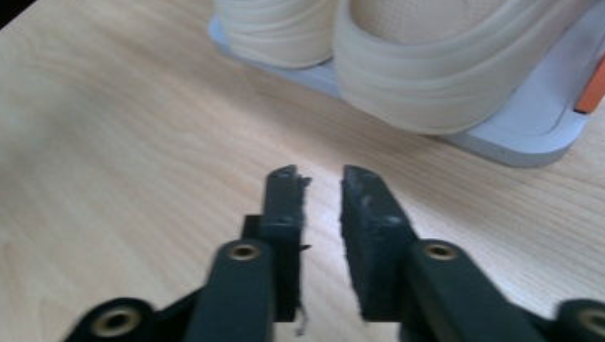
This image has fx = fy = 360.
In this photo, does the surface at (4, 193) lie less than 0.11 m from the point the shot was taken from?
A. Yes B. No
B.
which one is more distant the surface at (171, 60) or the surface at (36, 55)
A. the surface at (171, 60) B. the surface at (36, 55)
B.
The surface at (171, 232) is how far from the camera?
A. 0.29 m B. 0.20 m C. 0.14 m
B.
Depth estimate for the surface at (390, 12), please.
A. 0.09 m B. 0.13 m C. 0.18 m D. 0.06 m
C.
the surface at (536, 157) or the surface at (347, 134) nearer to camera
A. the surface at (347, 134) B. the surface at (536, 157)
B.
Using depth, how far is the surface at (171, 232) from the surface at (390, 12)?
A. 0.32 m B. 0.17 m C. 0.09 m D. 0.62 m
B.
